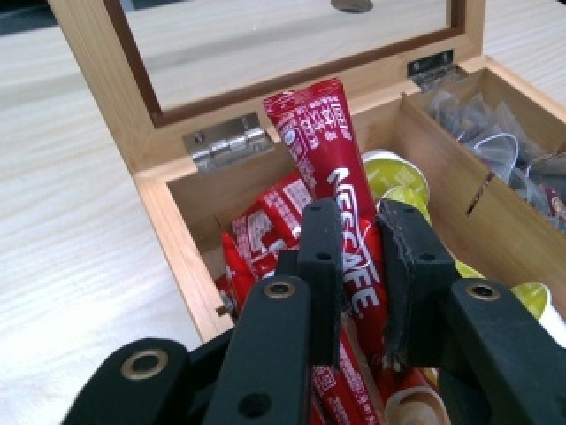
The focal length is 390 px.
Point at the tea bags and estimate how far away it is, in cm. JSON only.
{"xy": [554, 186], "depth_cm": 20.3}
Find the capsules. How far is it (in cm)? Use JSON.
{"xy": [393, 172], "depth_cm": 21.3}
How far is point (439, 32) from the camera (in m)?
0.237
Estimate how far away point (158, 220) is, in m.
0.159
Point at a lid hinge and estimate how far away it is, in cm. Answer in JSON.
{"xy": [227, 144], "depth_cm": 18.9}
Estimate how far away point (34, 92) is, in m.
0.317
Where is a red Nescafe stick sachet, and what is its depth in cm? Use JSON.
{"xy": [340, 169], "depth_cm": 11.1}
